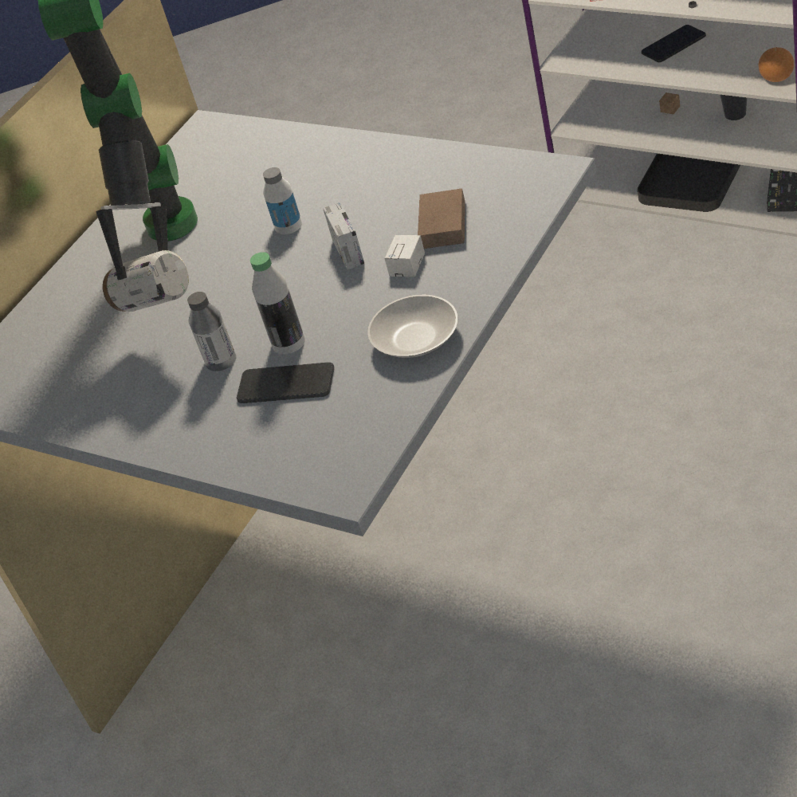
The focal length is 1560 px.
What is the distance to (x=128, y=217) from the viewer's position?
9.163 feet

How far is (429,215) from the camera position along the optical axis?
2.56 meters

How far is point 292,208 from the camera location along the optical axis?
2.63 m

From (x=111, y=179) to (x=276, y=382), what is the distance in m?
0.41

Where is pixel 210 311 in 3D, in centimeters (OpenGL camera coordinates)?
(-28.7, 13.3, -237.0)

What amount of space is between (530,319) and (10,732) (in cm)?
152.8

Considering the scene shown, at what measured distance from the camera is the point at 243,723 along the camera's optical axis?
3.07 meters

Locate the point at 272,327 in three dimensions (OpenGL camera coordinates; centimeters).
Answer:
(-19.4, 11.0, -239.1)

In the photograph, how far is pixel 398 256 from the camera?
8.148 feet

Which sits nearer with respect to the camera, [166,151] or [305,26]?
[166,151]

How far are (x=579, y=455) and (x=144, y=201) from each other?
1.33 metres

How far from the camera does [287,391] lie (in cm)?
235.0

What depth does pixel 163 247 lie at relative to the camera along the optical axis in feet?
8.05

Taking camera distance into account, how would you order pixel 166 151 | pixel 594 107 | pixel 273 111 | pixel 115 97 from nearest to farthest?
1. pixel 115 97
2. pixel 166 151
3. pixel 594 107
4. pixel 273 111

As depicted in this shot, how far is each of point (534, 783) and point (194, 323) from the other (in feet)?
3.58

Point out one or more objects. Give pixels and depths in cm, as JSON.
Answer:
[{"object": "box", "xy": [441, 218], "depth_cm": 254.9}, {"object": "bottle", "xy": [280, 202], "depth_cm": 261.2}]

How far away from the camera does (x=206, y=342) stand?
239.1 centimetres

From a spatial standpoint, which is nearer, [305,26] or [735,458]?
[735,458]
